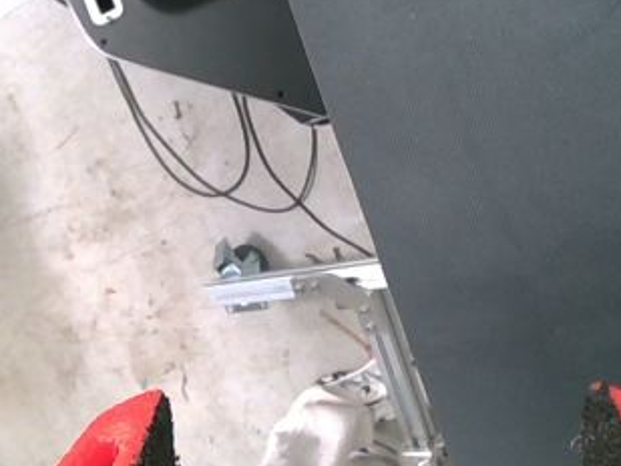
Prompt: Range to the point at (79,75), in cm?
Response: 158 centimeters

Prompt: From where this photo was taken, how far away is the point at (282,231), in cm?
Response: 148 centimeters

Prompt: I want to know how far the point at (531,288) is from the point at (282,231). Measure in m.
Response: 1.24 meters

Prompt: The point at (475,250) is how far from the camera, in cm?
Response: 25 centimeters

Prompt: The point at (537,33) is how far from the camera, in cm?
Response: 22 centimeters

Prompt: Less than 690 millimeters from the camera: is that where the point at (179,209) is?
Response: Nope

